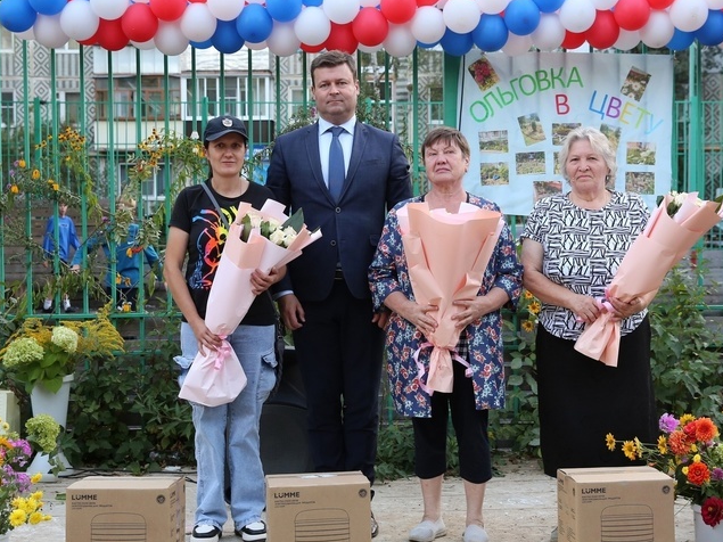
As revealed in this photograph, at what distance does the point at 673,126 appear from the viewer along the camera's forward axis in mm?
5763

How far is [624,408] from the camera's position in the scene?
392cm

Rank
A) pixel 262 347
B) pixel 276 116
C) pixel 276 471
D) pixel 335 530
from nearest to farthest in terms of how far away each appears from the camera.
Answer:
1. pixel 335 530
2. pixel 262 347
3. pixel 276 471
4. pixel 276 116

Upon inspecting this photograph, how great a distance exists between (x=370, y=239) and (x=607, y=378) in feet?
3.57

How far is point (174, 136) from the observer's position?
567 cm

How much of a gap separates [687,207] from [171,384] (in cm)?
304

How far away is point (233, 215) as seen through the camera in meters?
4.02

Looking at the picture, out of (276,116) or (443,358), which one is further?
(276,116)

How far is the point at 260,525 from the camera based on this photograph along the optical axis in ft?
13.4

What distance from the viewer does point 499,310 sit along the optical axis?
13.0 ft

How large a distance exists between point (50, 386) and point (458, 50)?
2746mm

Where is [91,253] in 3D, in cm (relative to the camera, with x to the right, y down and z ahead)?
(-151, -10, 566)

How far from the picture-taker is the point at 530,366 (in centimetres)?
563

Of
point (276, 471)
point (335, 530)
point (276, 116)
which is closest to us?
point (335, 530)

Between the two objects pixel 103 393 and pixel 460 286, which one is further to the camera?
pixel 103 393

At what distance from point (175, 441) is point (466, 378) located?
7.20 feet

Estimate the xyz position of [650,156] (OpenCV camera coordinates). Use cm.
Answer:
(162, -64, 565)

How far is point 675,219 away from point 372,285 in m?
1.18

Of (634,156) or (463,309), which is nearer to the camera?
(463,309)

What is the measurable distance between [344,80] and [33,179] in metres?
2.23

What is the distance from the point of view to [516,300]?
399 centimetres

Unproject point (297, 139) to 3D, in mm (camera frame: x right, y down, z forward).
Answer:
(-268, -552, 4256)

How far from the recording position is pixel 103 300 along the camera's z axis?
5.71 meters
